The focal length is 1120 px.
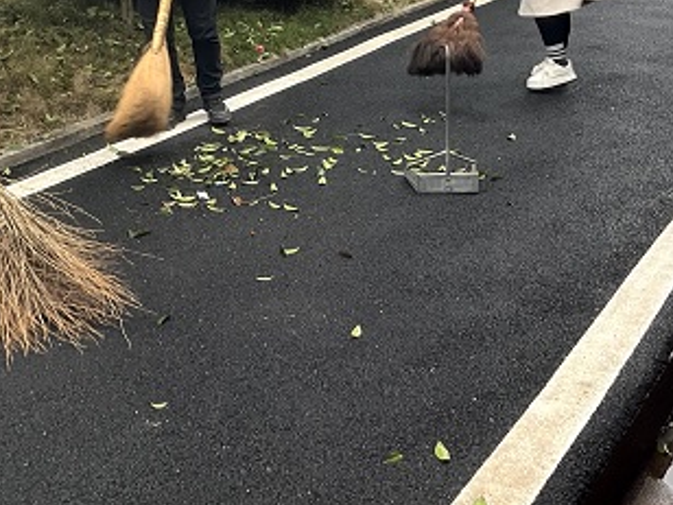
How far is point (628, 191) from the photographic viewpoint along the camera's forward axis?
529cm

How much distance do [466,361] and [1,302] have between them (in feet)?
5.10

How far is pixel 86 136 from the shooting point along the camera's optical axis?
5885 millimetres

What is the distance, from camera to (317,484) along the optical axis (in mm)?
3042

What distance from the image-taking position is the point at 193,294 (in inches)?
162

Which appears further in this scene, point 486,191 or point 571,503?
point 486,191

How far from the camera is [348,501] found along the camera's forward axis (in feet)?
9.77

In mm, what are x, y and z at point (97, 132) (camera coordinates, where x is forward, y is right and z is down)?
(5952, -1297, -650)

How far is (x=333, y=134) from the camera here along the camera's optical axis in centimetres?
605

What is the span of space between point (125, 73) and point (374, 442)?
4083mm

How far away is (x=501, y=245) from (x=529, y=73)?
297 cm

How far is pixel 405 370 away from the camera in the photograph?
365 centimetres

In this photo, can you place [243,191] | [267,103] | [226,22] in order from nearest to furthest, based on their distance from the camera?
1. [243,191]
2. [267,103]
3. [226,22]

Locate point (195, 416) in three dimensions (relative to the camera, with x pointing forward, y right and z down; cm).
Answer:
(333, -42, 48)

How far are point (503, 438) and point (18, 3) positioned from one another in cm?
616

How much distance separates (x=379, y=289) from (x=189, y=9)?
2.33m

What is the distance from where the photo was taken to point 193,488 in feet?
9.82

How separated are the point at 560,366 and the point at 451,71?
226cm

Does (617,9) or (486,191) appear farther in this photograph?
(617,9)

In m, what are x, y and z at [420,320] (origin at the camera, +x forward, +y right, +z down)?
(4.01, 0.29, 0.23)

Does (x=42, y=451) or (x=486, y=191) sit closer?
(x=42, y=451)

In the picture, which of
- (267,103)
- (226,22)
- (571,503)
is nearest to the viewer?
(571,503)

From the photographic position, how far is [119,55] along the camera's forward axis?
702 cm
